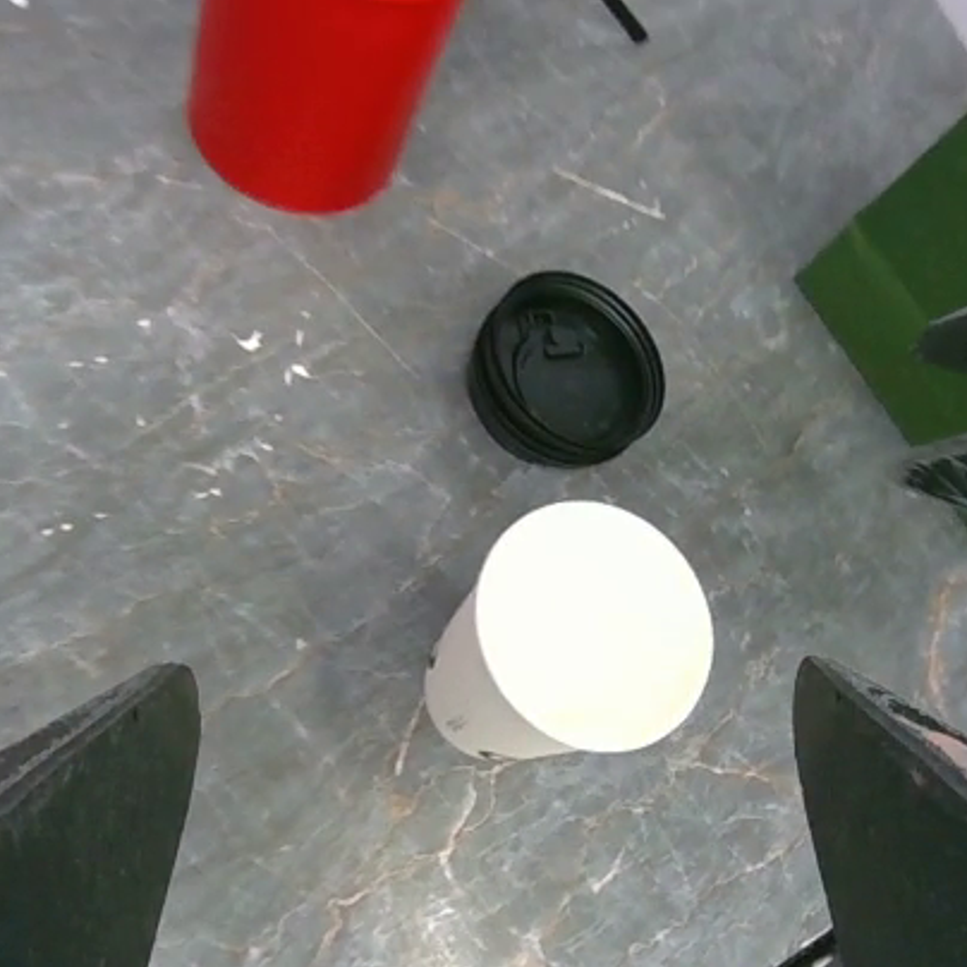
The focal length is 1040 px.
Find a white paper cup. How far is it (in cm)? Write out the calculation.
Position in the image: (575, 645)
Edge pixels: (569, 501), (569, 750)
Span in pixels = 750 - 501 = 249 px
Actual span ≈ 8.7 cm
Distance from the camera = focal length * actual span / span in pixels = 1040 * 8.7 / 249 = 36.3 cm
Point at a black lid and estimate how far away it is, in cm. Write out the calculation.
Position in the image: (568, 369)
Edge pixels: (496, 308), (630, 442)
Span in pixels = sqrt((630 - 496)^2 + (442 - 308)^2) = 190 px
Actual span ≈ 8.8 cm
Distance from the camera = focal length * actual span / span in pixels = 1040 * 8.8 / 190 = 48.2 cm
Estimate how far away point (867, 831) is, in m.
0.118
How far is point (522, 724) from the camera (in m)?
0.340
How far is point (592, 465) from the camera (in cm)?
48.8
